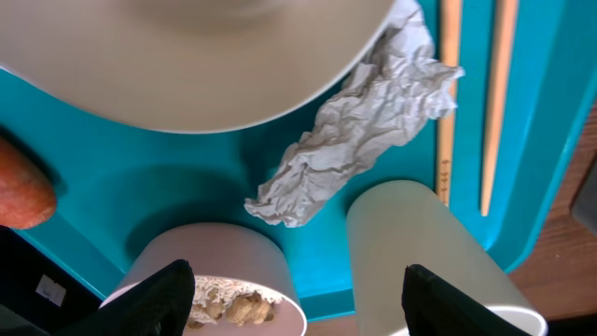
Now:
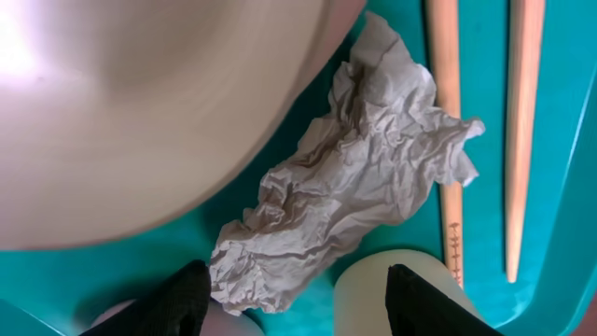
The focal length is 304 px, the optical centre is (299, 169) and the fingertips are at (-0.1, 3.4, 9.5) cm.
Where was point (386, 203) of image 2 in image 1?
[397, 128]
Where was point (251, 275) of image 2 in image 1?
[298, 189]
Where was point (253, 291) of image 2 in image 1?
[294, 204]
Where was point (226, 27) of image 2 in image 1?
out of view
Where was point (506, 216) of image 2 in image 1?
[484, 159]
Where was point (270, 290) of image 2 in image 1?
[311, 200]
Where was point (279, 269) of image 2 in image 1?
[323, 181]
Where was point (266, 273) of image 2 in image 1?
[312, 185]
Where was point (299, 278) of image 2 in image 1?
[334, 189]
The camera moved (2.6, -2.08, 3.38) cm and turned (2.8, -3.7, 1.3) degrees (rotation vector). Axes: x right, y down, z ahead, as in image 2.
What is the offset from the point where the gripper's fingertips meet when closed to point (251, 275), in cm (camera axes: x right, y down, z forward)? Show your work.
Same point in image 1: (298, 189)
Lens distortion: small
Without the rotation = (298, 189) rotated by (-2.8, 3.7, -1.3) degrees = (318, 204)
Disparity in y = 204 - 275 = -71 px
Pixels from centre = 204 - 169 = 35 px
Depth = (focal length · move down - pixels from centre · move ahead) / disparity = (304 · (-2.08) - 35 · 3.38) / (-71) = (-632.32 - 118.3) / (-71) = -750.62 / (-71) = 10.6 cm
Right of the camera = (x - centre x) · depth / focal length = (251 - 299) · 10.6 / 304 = -1.7 cm
Down from the camera = (y - centre y) · depth / focal length = (275 - 169) · 10.6 / 304 = 3.7 cm
From the fingertips = (right, down, depth) - fingertips = (-1.7, 3.7, 10.6) - (-0.1, 3.4, 9.5) = (-1.6, 0.3, 1.1) cm
Between the fingers? maybe
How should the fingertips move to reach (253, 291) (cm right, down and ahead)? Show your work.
Same point in image 1: (294, 204)
Lens distortion: small
Without the rotation = (294, 204) rotated by (-2.8, 3.7, -1.3) degrees = (315, 219)
Disparity in y = 219 - 291 = -72 px
Pixels from centre = 219 - 169 = 50 px
Depth = (focal length · move down - pixels from centre · move ahead) / disparity = (304 · (-2.08) - 50 · 3.38) / (-72) = (-632.32 - 169) / (-72) = -801.32 / (-72) = 11.1 cm
Right of the camera = (x - centre x) · depth / focal length = (253 - 299) · 11.1 / 304 = -1.7 cm
Down from the camera = (y - centre y) · depth / focal length = (291 - 169) · 11.1 / 304 = 4.5 cm
From the fingertips = (right, down, depth) - fingertips = (-1.7, 4.5, 11.1) - (-0.1, 3.4, 9.5) = (-1.6, 1.1, 1.6) cm
Between the fingers? maybe
